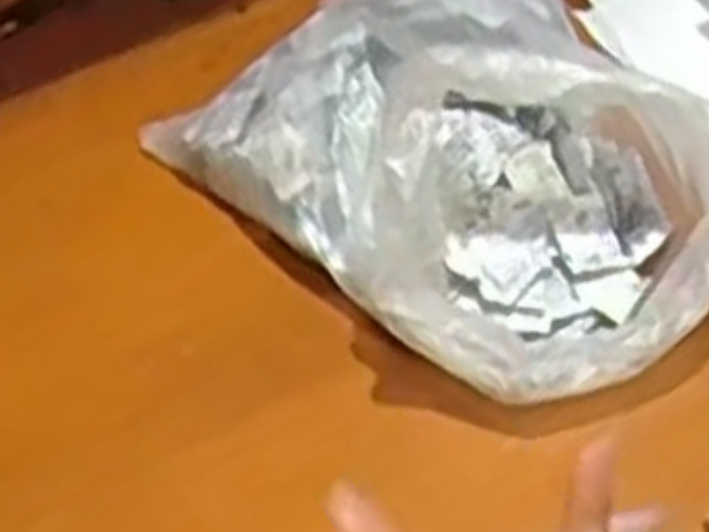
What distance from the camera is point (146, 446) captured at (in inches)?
26.92

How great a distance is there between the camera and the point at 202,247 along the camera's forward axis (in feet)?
2.44

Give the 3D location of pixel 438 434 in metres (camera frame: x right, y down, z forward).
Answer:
(0.036, 0.072, 0.653)

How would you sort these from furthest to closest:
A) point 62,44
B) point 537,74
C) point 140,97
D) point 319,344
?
1. point 62,44
2. point 140,97
3. point 319,344
4. point 537,74

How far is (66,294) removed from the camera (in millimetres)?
739

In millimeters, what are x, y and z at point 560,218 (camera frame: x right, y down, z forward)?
(92, -21, 690)

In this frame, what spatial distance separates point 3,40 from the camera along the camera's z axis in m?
0.95

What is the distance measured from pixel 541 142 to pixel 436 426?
0.15 meters

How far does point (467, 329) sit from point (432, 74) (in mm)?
107

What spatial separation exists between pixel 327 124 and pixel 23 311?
0.555ft

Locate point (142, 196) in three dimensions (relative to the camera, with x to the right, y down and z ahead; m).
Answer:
(-0.104, -0.034, 0.769)

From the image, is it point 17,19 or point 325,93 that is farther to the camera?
point 17,19

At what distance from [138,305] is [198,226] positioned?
0.05 meters

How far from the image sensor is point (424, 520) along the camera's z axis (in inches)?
24.79

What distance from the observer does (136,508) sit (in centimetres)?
66.5

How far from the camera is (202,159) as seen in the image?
75.0 centimetres

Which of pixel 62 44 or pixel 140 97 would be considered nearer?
pixel 140 97

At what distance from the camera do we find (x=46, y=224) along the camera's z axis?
767 millimetres

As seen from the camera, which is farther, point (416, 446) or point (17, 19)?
point (17, 19)

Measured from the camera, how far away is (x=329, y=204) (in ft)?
2.30

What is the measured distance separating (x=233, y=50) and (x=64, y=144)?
0.342 feet

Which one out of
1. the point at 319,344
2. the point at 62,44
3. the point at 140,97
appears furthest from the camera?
the point at 62,44

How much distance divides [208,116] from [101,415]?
0.16 meters
